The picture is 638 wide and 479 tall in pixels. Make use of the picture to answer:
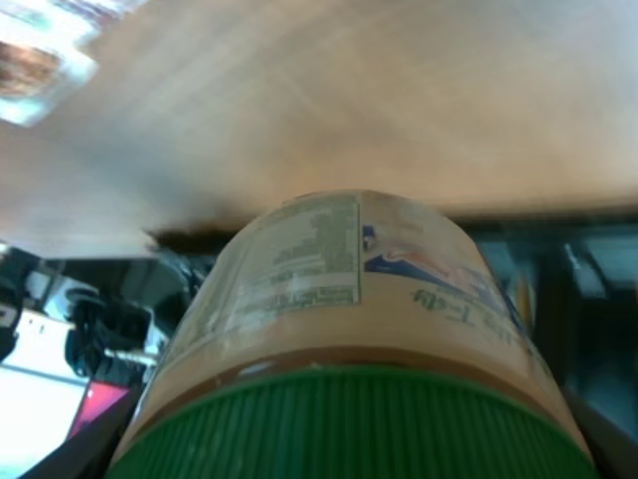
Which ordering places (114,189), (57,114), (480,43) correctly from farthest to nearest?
(114,189) > (57,114) > (480,43)

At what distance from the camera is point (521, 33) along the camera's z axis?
180 millimetres

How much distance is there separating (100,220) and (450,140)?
433mm

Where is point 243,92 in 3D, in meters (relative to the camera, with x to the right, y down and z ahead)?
(-0.038, -0.075, 0.270)

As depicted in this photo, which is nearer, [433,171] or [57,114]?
[433,171]

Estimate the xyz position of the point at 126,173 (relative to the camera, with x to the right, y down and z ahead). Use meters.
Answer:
(-0.149, -0.052, 0.424)

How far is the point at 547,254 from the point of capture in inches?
11.99

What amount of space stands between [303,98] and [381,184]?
8.6 centimetres

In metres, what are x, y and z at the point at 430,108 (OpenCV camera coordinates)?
(0.051, -0.060, 0.236)

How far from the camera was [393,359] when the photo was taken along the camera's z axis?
63 mm

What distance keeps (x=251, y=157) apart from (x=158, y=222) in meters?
0.22

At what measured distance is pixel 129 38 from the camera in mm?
254

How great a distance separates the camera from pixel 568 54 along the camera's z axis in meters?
0.18

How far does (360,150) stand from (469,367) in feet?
0.77

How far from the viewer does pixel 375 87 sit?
0.23 meters

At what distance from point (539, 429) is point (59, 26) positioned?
0.717 ft

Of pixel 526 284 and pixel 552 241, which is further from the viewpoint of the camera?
pixel 526 284

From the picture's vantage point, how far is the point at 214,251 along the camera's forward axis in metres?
0.49

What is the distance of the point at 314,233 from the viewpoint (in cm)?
8.8

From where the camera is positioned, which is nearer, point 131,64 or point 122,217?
point 131,64

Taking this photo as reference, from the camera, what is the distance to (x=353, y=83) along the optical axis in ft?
0.78

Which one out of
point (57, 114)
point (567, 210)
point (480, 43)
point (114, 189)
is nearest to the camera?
point (480, 43)

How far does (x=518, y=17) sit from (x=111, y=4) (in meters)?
0.15
